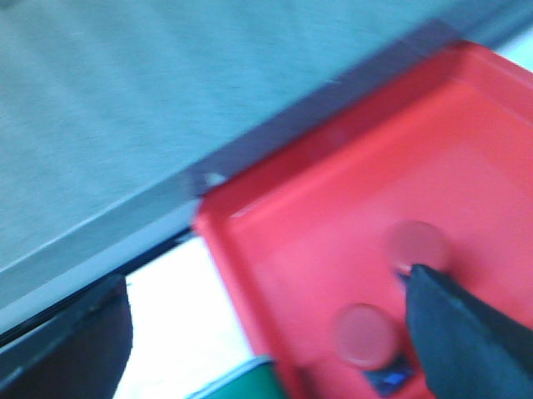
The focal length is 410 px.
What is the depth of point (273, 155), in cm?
38.1
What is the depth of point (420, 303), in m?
0.106
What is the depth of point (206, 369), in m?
0.339
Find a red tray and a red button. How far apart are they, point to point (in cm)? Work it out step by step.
Red tray: pixel (434, 150), depth ≈ 37.8 cm
Red button: pixel (365, 332), depth ≈ 23.8 cm
Gap in the image plane ≈ 15.4 cm
Depth gap = 37.8 - 23.8 = 14.0 cm
Distance = sqrt(gap in the image plane^2 + depth gap^2) = sqrt(15.4^2 + 14.0^2) = 20.8 cm
